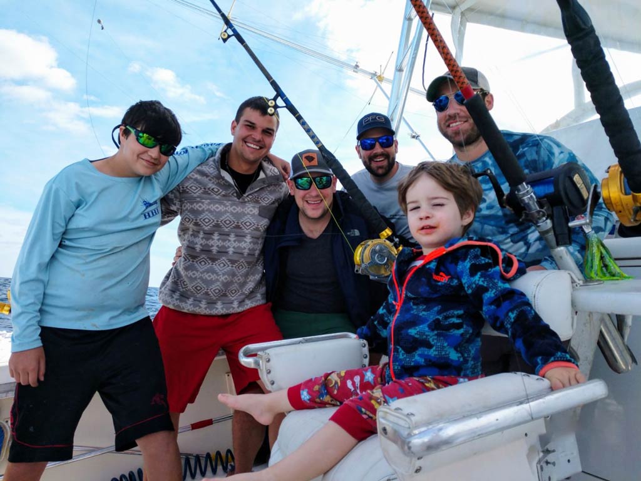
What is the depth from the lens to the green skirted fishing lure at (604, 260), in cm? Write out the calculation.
Edge pixels: (588, 231), (625, 279)
Physical size across the line of sight ≈ 18.5 cm
Size in pixels = √((625 - 588)² + (279 - 231)²) = 61 px
Focal length ≈ 460 px
Distance = focal length · physical size / size in pixels = 460 · 18.5 / 61 = 139.5 cm
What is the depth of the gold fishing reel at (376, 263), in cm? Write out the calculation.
Edge pixels: (385, 238), (371, 279)
Physical size across the line of sight ≈ 18.2 cm
Size in pixels = √((385 - 371)² + (279 - 238)²) = 43 px
Distance = focal length · physical size / size in pixels = 460 · 18.2 / 43 = 194.7 cm
